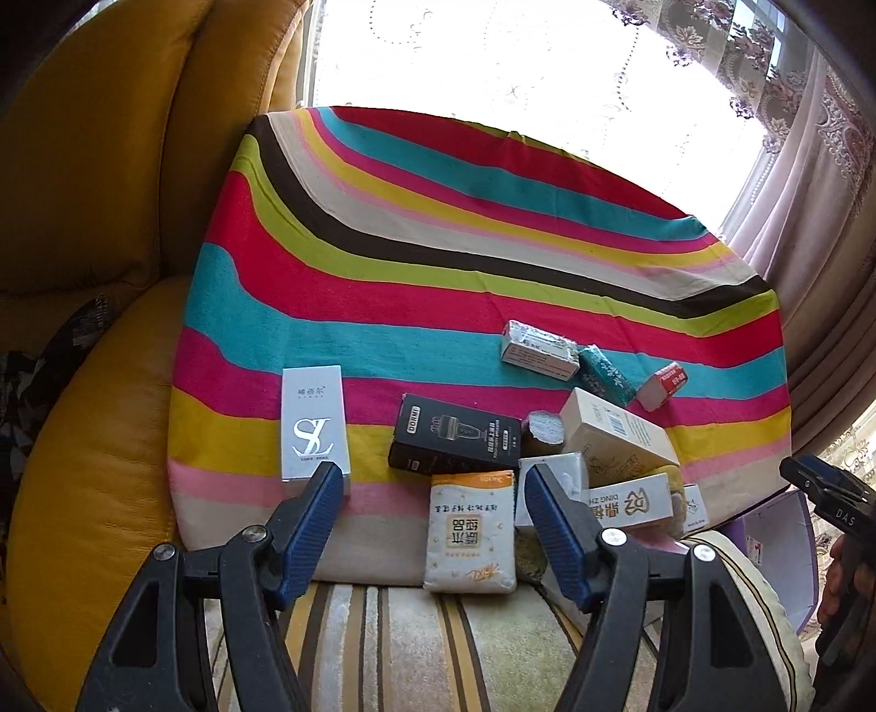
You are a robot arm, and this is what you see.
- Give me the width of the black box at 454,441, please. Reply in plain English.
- Maybe 4.4 cm.
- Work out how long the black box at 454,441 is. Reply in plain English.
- It measures roughly 8.0 cm.
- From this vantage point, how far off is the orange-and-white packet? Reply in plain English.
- Roughly 17.6 cm from the viewpoint.
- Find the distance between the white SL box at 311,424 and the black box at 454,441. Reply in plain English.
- Straight line: 8.8 cm.
